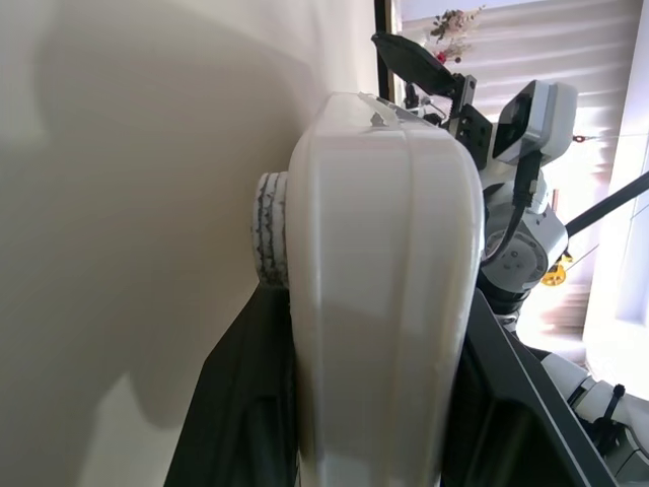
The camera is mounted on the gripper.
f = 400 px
the surface at (486, 170) z distance from camera	27.5 cm
distance camera to the surface at (355, 434)	6.2 cm
the surface at (611, 447) farther than the surface at (225, 371) by	27.6 cm
